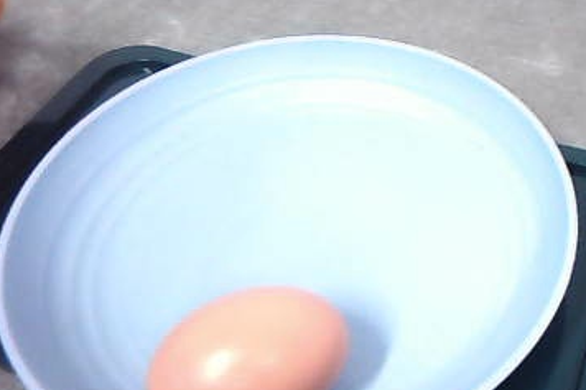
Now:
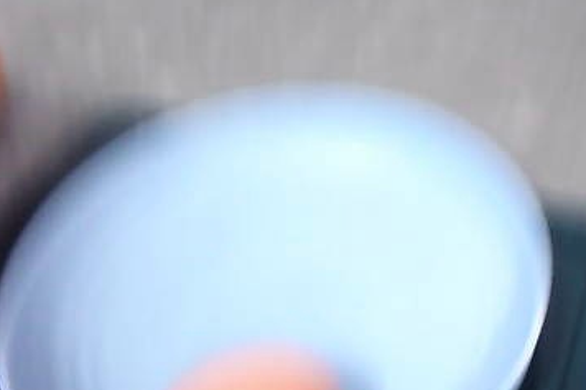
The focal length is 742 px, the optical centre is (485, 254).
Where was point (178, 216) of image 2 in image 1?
[185, 162]
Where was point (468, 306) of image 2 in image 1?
[487, 259]
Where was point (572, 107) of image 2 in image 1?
out of view
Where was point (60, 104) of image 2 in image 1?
[65, 50]
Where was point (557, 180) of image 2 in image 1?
[581, 131]
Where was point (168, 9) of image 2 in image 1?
out of view
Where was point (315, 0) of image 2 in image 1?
out of view
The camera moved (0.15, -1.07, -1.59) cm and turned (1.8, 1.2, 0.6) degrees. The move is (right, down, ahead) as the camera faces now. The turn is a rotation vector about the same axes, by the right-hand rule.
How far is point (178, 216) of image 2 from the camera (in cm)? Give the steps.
Match in image 1: (185, 162)
Lens distortion: small
With the camera's turn undone = (185, 162) rotated by (-1.8, -1.2, -0.6) degrees = (167, 188)
Parallax in y = 188 − 216 = -28 px
Pixels from centre = 188 − 254 = -66 px
Depth = (focal length × move down − pixels from centre × move ahead) ÷ parallax = (742 × (-1.07) − (-66) × (-1.59)) ÷ (-28) = (-793.94 − 104.94) ÷ (-28) = -898.88 ÷ (-28) = 32.1 cm
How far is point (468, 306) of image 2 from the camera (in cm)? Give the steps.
Match in image 1: (487, 259)
Lens distortion: small
With the camera's turn undone = (487, 259) rotated by (-1.8, -1.2, -0.6) degrees = (472, 282)
Parallax in y = 282 − 306 = -24 px
Pixels from centre = 282 − 254 = 28 px
Depth = (focal length × move down − pixels from centre × move ahead) ÷ parallax = (742 × (-1.07) − 28 × (-1.59)) ÷ (-24) = (-793.94 − (-44.52)) ÷ (-24) = -749.42 ÷ (-24) = 31.2 cm
